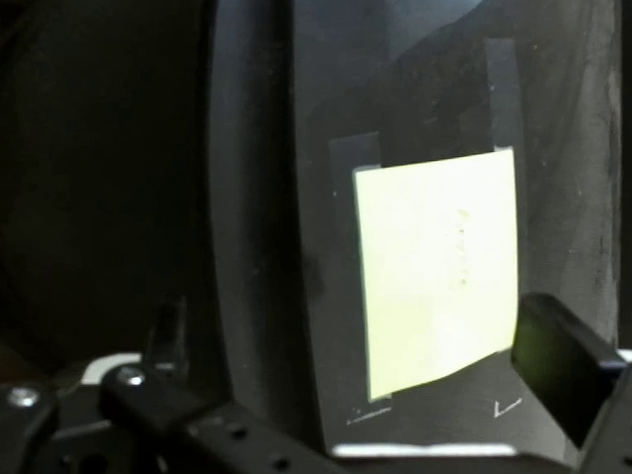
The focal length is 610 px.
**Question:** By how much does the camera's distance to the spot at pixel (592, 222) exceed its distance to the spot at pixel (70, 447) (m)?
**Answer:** Around 0.196 m

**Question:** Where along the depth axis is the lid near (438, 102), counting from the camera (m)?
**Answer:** Around 0.210 m

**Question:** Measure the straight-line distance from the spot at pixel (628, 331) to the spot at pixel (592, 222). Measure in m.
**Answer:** Around 0.205 m

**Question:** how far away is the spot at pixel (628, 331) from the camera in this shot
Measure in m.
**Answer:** Around 0.464 m

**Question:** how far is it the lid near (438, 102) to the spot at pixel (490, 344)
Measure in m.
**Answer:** Around 0.092 m

